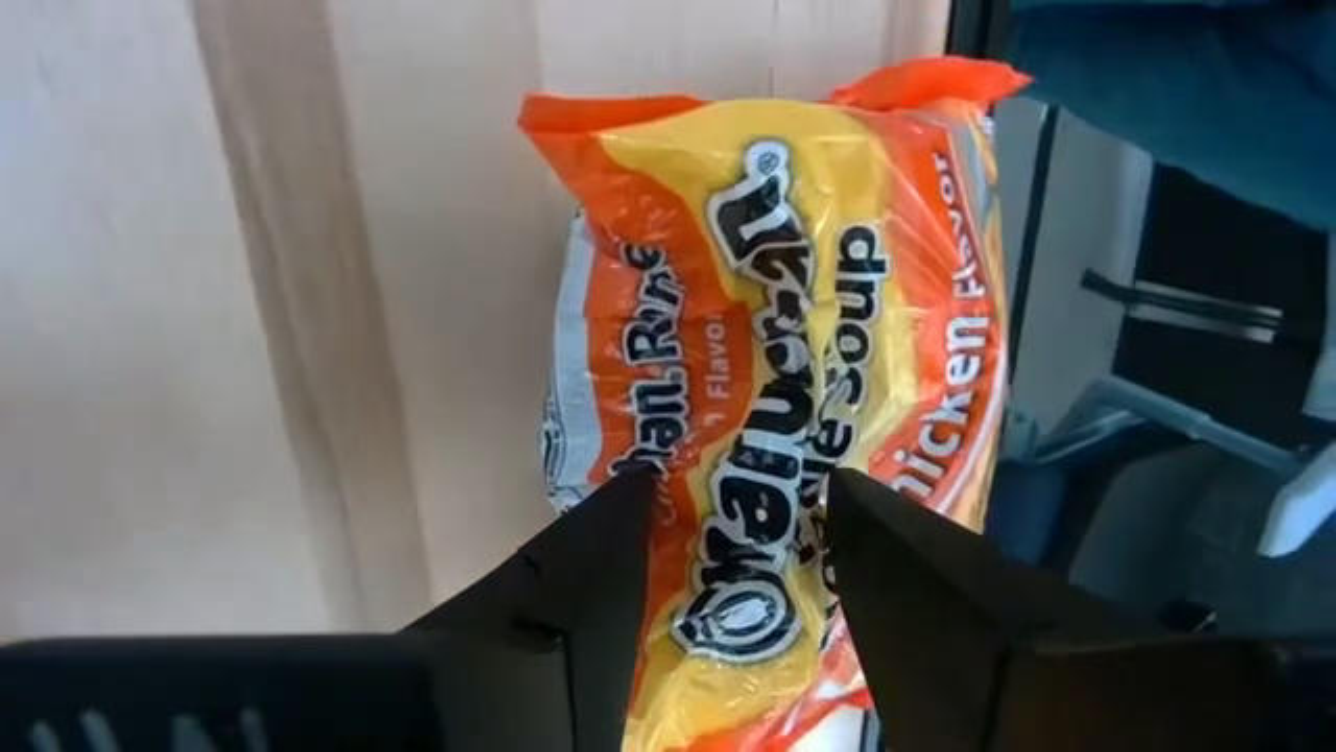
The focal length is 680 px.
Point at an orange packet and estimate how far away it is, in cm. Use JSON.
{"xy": [773, 356], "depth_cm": 9.4}
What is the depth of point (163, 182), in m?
0.080
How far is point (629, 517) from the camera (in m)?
0.087
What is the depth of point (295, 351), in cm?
9.4
